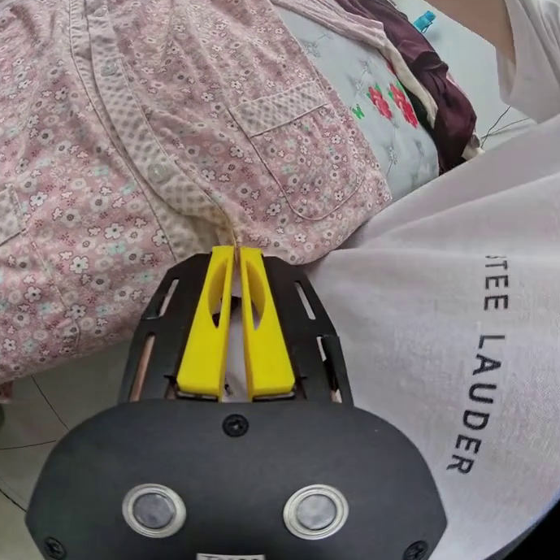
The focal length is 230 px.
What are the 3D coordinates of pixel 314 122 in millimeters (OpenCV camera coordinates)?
(43, -163, 206)

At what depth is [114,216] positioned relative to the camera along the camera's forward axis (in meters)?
0.121

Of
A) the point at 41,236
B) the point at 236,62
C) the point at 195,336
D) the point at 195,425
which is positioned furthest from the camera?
the point at 236,62

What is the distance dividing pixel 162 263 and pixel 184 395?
0.360ft

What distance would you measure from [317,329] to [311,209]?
161mm

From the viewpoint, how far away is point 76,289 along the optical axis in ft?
0.374

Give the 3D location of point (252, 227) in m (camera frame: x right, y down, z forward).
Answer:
(-0.022, -0.041, 0.179)

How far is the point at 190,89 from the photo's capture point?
137 millimetres

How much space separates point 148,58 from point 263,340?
23.1cm

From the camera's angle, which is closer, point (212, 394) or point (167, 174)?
point (212, 394)

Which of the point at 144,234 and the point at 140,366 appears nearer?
the point at 140,366

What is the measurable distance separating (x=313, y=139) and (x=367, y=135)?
15.0 centimetres

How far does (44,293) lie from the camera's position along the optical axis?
99 millimetres

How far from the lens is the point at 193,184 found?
0.469ft

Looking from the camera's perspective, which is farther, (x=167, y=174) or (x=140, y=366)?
(x=167, y=174)

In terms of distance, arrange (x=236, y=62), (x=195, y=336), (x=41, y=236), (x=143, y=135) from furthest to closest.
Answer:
(x=236, y=62) → (x=143, y=135) → (x=41, y=236) → (x=195, y=336)

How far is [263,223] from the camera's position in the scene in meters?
0.190

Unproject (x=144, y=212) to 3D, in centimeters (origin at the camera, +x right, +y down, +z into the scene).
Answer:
(-9.0, -4.4, 13.1)

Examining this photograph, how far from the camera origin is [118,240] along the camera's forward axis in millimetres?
125

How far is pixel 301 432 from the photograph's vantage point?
0.169 ft

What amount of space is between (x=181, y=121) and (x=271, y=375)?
17.8 centimetres

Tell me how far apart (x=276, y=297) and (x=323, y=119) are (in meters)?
0.224

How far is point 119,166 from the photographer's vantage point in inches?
4.60
